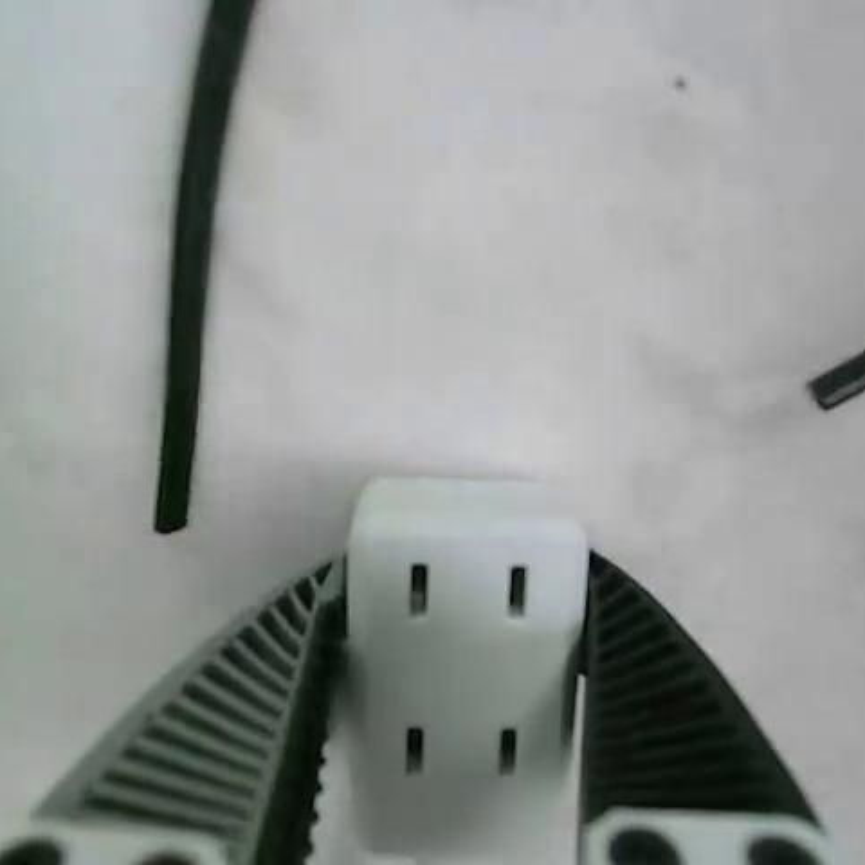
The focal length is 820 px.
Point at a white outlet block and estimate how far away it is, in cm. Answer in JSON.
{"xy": [464, 568], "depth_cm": 10.2}
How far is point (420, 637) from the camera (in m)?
0.11
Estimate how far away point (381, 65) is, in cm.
8.6
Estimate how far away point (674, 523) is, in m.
0.11
